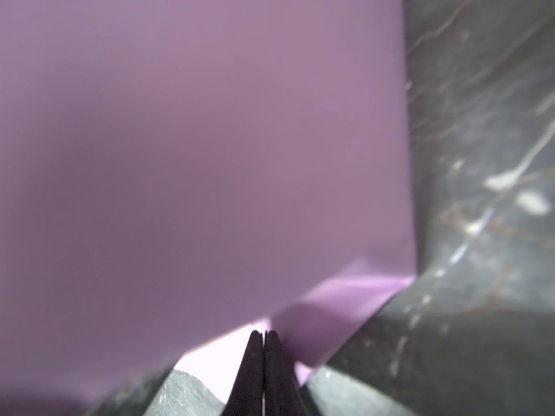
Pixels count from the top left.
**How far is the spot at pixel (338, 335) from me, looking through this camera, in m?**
0.075 metres.

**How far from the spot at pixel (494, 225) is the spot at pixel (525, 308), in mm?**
15 millimetres.

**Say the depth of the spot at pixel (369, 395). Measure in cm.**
6.8 centimetres.

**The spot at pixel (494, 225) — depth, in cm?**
5.2 centimetres.

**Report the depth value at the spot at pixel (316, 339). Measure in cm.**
8.0 centimetres.

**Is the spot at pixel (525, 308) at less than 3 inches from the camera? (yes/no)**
Yes.

